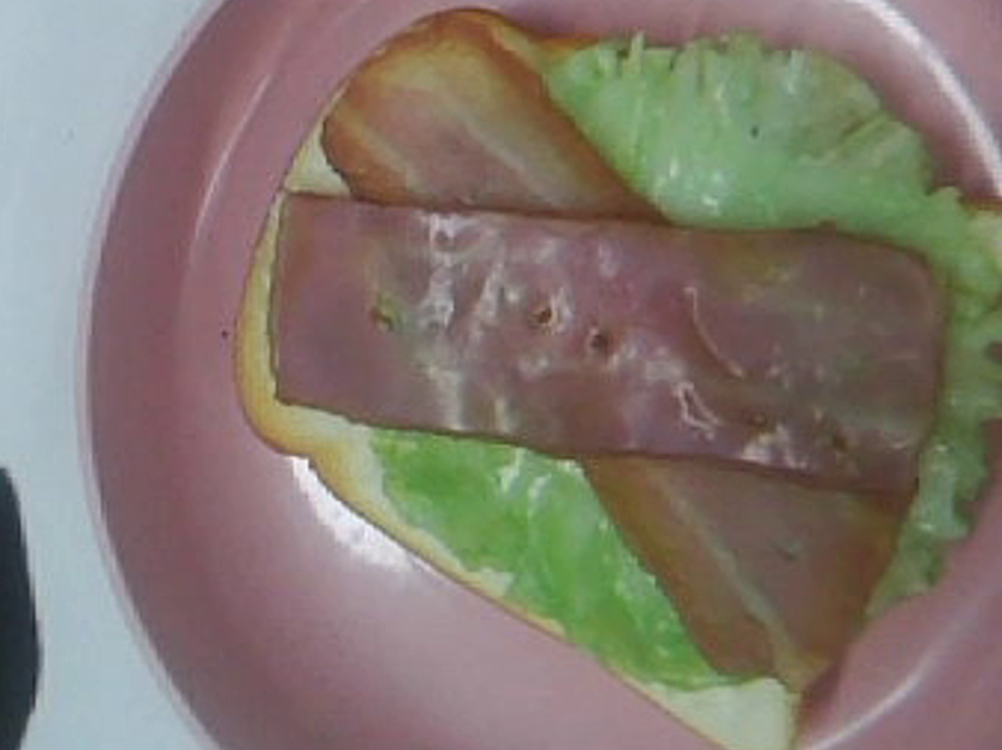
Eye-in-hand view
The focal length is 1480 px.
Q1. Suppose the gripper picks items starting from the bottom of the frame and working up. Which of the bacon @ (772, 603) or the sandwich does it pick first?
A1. The bacon.

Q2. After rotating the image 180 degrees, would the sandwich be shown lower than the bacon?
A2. Yes.

